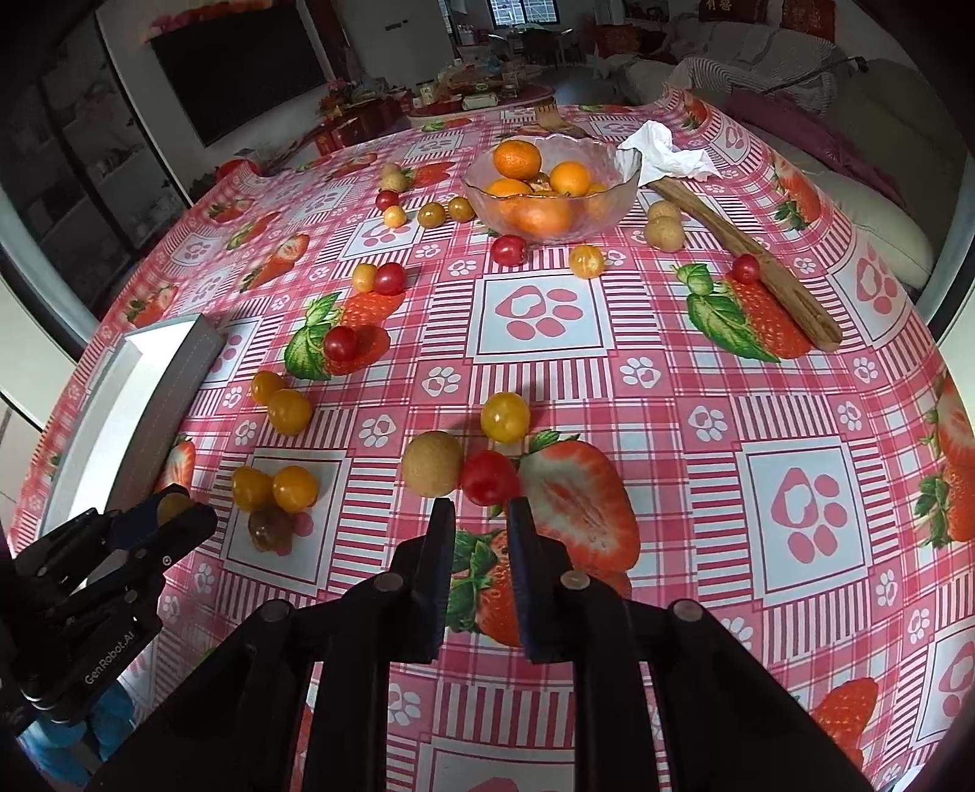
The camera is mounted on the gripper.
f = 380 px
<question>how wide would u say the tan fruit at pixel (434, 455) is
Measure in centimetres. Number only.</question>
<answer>2.4</answer>
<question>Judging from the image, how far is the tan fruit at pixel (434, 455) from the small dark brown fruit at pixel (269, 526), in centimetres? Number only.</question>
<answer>8.6</answer>
